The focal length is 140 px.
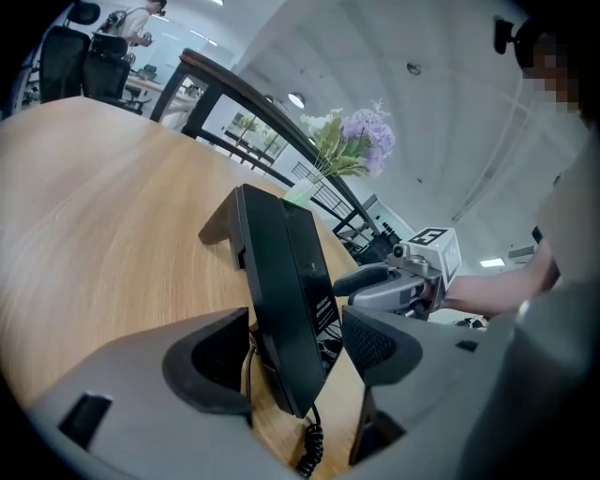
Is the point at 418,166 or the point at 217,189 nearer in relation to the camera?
the point at 217,189

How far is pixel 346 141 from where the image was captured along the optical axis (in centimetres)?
23.2

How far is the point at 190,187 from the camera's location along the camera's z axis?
0.666 ft

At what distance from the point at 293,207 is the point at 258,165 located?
1.955 ft

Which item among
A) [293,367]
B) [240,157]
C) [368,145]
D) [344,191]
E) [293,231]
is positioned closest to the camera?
[293,367]

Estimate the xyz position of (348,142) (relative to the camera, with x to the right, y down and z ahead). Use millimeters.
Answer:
(92, -185, 230)

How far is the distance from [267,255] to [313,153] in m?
0.73

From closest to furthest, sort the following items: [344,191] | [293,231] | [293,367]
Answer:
[293,367] < [293,231] < [344,191]

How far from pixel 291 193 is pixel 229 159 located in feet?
1.01

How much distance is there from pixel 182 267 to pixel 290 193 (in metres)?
0.27

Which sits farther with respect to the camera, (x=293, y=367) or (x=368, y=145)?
(x=368, y=145)

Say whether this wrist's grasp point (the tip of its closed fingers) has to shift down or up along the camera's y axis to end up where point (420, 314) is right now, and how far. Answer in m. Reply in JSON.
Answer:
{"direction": "down", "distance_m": 0.057}

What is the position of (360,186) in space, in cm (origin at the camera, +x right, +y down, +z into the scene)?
(278.5, -249.0, 594.9)

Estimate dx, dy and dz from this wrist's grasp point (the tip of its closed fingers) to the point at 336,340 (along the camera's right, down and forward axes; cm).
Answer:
(3.6, 6.6, 3.5)

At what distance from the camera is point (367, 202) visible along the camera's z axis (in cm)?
603.3

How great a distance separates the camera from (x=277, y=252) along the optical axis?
108mm

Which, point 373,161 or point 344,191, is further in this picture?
point 344,191

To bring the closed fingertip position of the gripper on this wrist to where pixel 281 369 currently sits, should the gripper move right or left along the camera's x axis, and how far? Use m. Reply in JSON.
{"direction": "left", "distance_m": 0.020}

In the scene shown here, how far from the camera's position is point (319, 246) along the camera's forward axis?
184 mm

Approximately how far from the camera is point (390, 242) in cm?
189.7

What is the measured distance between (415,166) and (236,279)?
5.14 m

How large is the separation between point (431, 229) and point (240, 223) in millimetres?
279

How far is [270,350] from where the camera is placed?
0.256ft

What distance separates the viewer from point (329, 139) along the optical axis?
0.864 feet

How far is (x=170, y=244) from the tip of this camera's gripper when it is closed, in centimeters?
15.5

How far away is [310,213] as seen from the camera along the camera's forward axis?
194 mm

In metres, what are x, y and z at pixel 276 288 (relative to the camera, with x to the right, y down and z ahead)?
(-0.016, 0.034, 0.096)
